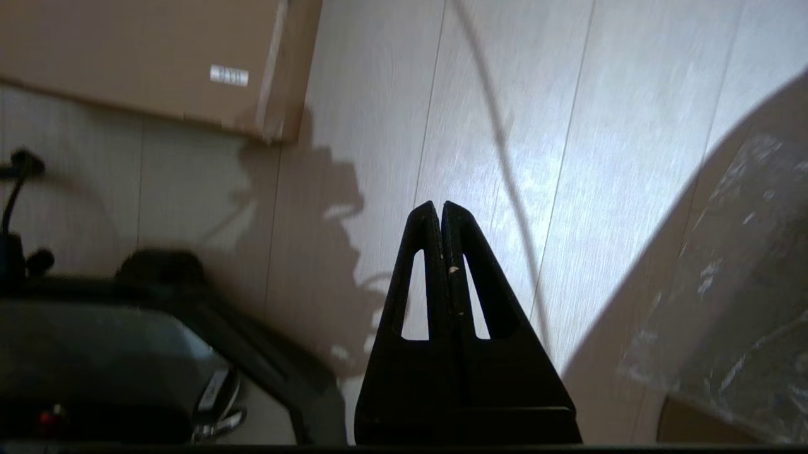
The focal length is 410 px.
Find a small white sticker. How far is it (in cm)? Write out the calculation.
Location: (231, 76)
Opposite edges: (210, 72), (248, 79)
Apparent span = √((248 − 210)² + (79 − 72)²) = 39 px
True span ≈ 4.1 cm
Depth = focal length × true span / apparent span = 410 × 4.1 / 39 = 43.1 cm
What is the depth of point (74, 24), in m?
0.417
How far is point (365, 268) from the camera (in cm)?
61.3
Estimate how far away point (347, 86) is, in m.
0.572
